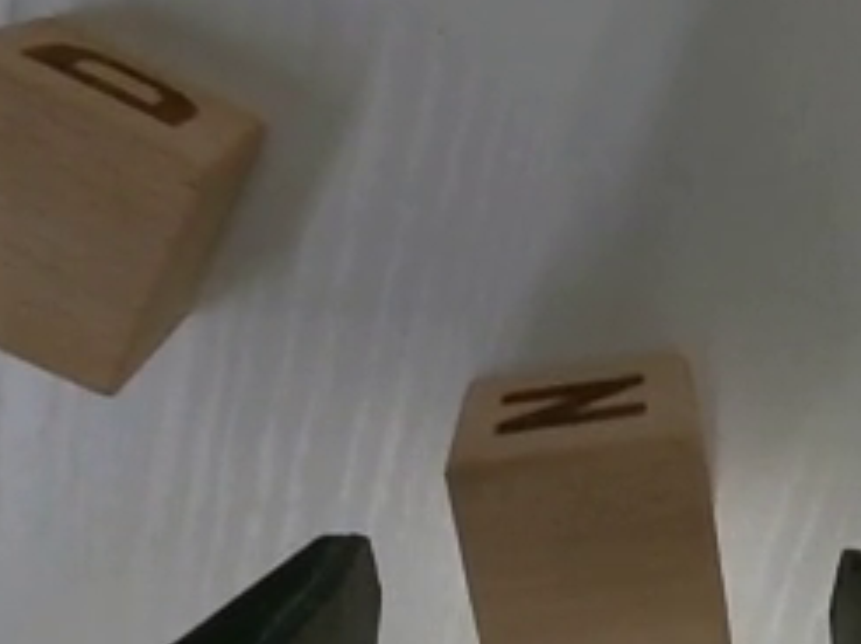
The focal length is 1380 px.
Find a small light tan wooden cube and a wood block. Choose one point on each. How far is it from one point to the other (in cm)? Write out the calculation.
Small light tan wooden cube: pixel (68, 180), depth ≈ 14.4 cm
Wood block: pixel (579, 467), depth ≈ 15.5 cm
Gap in the image plane ≈ 6.1 cm
Depth gap = 15.5 − 14.4 = 1.1 cm
Distance = √(gap in the image plane² + depth gap²) = √(6.1² + 1.1²) = 6.2 cm
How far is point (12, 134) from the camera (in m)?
0.14
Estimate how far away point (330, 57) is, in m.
0.17
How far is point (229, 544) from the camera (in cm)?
18.9
